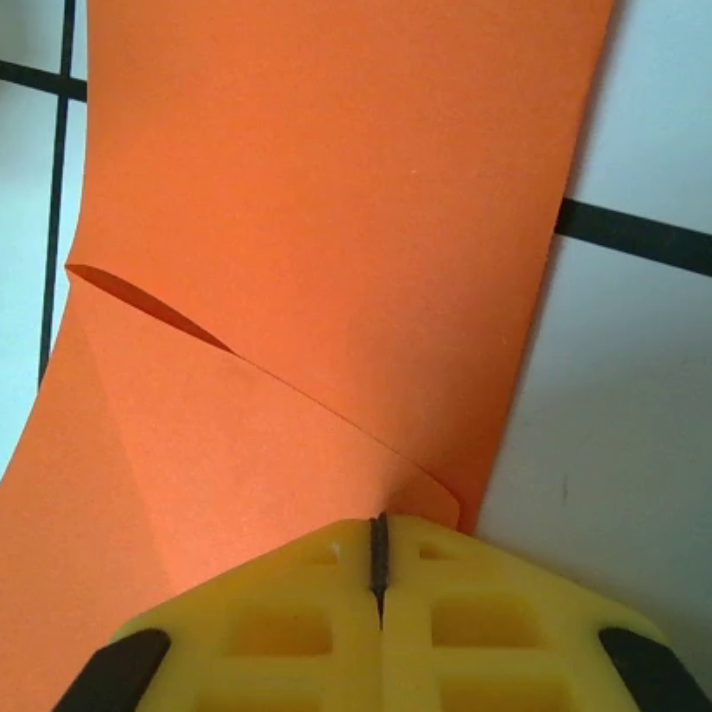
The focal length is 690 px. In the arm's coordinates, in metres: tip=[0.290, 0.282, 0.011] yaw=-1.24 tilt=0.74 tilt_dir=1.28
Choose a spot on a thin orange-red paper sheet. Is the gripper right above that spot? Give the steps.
Thin orange-red paper sheet: pixel (342, 68)
Where the gripper would land: (395, 549)
Offset right in the picture ≈ -0.005 m
Offset up in the picture ≈ 0.066 m
Picture right, in the arm's axes = (cos(yaw), sin(yaw)) = (cos(-1.24), sin(-1.24)) = (0.325, -0.946)
Picture up, in the arm's axes = (-sin(yaw), cos(yaw)) = (0.946, 0.325)
Move = offset right × picture right + offset up × picture up = -0.005 × (0.325, -0.946) + 0.066 × (0.946, 0.325) = (0.061, 0.026) m
New position = tip + move = (0.290, 0.282) + (0.061, 0.026) = (0.351, 0.308) m
Distance to move = √(0.061² + 0.026²) = 0.066 m
Lined up (within 0.02 m)? 0.066 ≥ 0.02, so no
